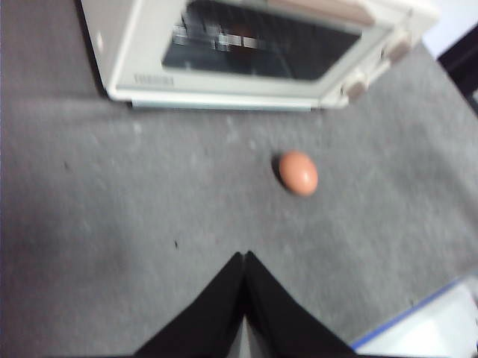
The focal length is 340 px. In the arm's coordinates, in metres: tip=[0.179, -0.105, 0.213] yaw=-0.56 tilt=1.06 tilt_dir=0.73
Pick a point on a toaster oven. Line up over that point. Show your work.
Toaster oven: at (224, 67)
Spot straight below the gripper: (134, 354)
Gap right in the picture ≈ 0.025 m
Gap up in the picture ≈ 0.262 m
Picture right, in the arm's axes = (cos(yaw), sin(yaw)) = (cos(-0.56), sin(-0.56)) = (0.847, -0.531)
Picture up, in the arm's axes = (-sin(yaw), cos(yaw)) = (0.531, 0.847)
Move = gap right × picture right + gap up × picture up = 0.025 × (0.847, -0.531) + 0.262 × (0.531, 0.847) = (0.160, 0.209) m
New position = tip + move = (0.179, -0.105) + (0.160, 0.209) = (0.339, 0.104) m
Length of the move = √(0.160² + 0.209²) = 0.263 m
Lined up before the move (within 0.02 m)? 0.263 ≥ 0.02, so no
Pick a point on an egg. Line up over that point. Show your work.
Egg: at (299, 173)
Spot straight below the gripper: (134, 354)
Gap right in the picture ≈ 0.156 m
Gap up in the picture ≈ 0.209 m
Picture right, in the arm's axes = (cos(yaw), sin(yaw)) = (cos(-0.56), sin(-0.56)) = (0.847, -0.531)
Picture up, in the arm's axes = (-sin(yaw), cos(yaw)) = (0.531, 0.847)
Move = gap right × picture right + gap up × picture up = 0.156 × (0.847, -0.531) + 0.209 × (0.531, 0.847) = (0.243, 0.094) m
New position = tip + move = (0.179, -0.105) + (0.243, 0.094) = (0.422, -0.011) m
Length of the move = √(0.243² + 0.094²) = 0.261 m
Lined up before the move (within 0.02 m)? 0.261 ≥ 0.02, so no
